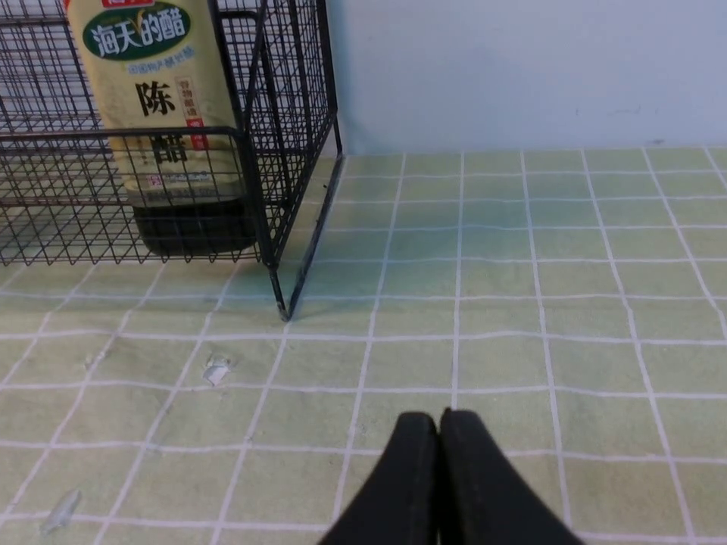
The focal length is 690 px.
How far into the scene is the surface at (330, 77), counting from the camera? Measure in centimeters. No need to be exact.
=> 56 centimetres.
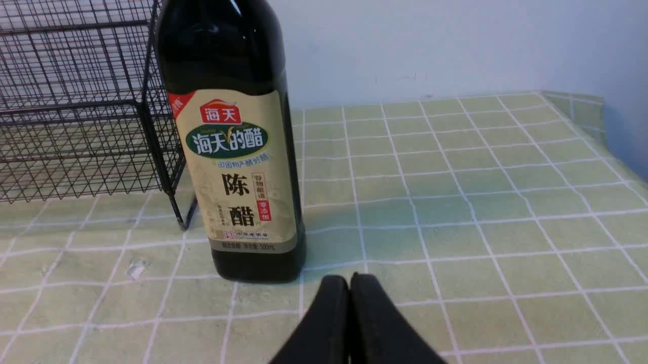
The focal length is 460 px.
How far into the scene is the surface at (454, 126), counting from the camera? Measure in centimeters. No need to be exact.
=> 53 centimetres.
